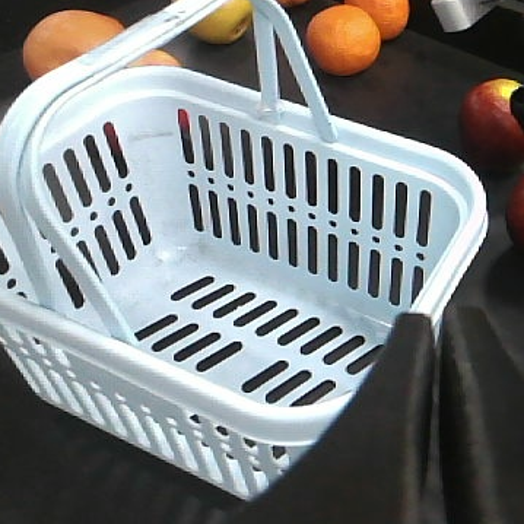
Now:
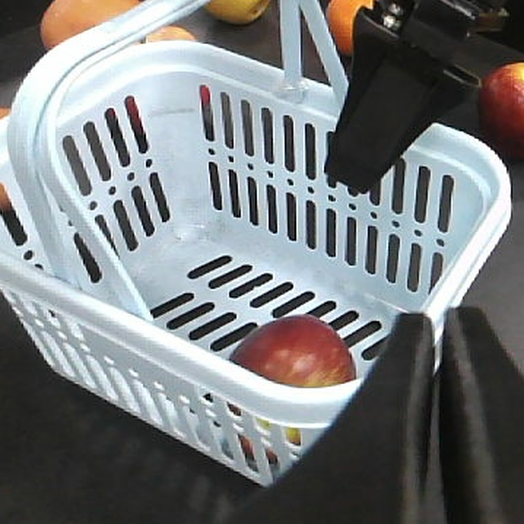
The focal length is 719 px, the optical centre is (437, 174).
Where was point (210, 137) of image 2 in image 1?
[190, 160]
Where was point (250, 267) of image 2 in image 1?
[233, 287]
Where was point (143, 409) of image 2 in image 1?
[130, 432]
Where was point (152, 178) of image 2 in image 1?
[133, 202]
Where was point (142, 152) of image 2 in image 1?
[122, 177]
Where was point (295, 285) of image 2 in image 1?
[278, 303]
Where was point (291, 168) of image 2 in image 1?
[271, 188]
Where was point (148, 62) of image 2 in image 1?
[127, 88]
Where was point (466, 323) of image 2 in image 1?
on the gripper
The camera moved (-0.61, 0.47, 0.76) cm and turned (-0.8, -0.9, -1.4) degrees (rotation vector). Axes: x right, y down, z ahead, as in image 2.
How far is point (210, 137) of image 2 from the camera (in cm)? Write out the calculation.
Match in image 1: (190, 160)
Lens distortion: small
With the camera's turn undone = (190, 160) rotated by (0.8, 0.9, 1.4) degrees = (203, 144)
Shift in x = 203 - 210 = -7 px, too small to triangulate
Depth ≈ 51.2 cm
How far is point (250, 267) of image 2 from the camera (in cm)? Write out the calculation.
Match in image 1: (233, 287)
Lens distortion: small
With the camera's turn undone = (233, 287) rotated by (0.8, 0.9, 1.4) degrees = (243, 271)
Shift in x = 243 - 250 = -7 px, too small to triangulate
Depth ≈ 53.2 cm
